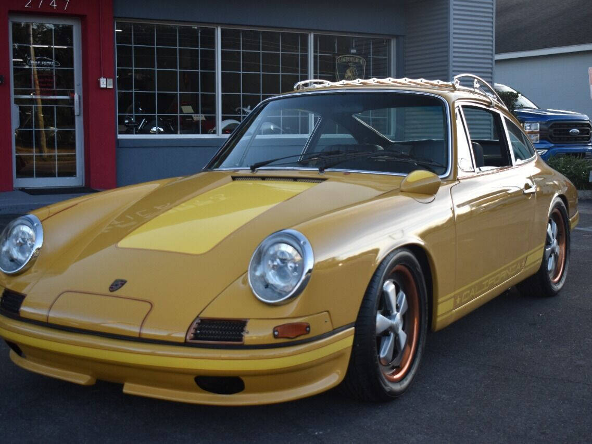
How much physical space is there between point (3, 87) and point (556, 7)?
80.3 feet

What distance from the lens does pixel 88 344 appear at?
3.00 m

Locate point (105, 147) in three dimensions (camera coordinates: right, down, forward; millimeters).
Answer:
(-2793, -1102, 11542)

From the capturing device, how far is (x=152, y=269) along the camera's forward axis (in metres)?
3.24

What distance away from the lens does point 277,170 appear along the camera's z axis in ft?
14.2

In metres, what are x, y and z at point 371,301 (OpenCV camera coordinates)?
(0.31, 0.32, 3.24)

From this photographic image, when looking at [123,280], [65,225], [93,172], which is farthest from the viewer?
[93,172]

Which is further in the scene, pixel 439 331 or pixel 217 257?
pixel 439 331

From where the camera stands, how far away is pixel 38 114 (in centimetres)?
1122

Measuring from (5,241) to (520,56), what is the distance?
2613 cm

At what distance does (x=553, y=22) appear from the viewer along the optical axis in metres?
28.5

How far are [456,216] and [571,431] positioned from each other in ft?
3.97

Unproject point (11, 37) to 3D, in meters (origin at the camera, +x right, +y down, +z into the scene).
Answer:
(-3.93, -2.55, 10.83)

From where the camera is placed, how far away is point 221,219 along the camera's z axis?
140 inches

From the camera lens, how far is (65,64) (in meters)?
11.4

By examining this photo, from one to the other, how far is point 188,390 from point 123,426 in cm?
41

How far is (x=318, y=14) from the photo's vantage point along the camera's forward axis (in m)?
13.4

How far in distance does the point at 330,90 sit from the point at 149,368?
2387 millimetres

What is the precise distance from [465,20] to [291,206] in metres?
11.8

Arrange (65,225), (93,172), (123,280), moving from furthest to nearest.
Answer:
(93,172)
(65,225)
(123,280)

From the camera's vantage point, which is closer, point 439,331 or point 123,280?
point 123,280

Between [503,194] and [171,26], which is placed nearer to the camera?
[503,194]

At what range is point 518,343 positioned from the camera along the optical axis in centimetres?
450
